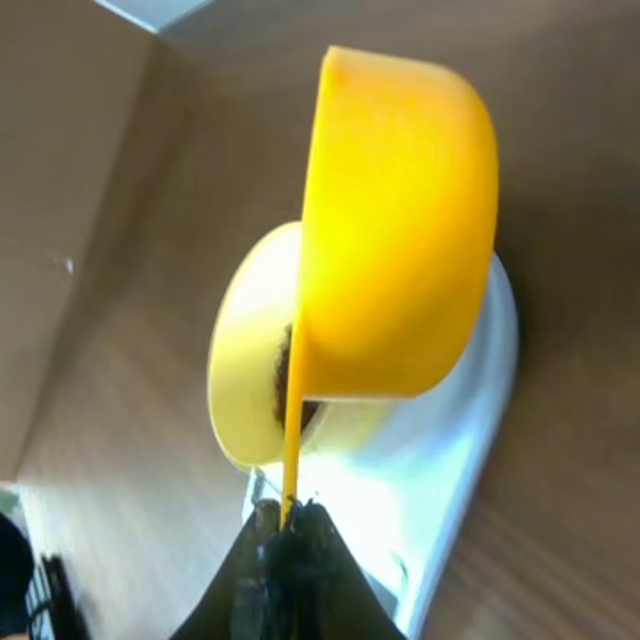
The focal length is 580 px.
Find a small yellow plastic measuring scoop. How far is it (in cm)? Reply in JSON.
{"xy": [402, 180], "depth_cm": 9.3}
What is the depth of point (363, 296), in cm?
9.1
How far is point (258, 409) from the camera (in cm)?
31.3
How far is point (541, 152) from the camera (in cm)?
28.0
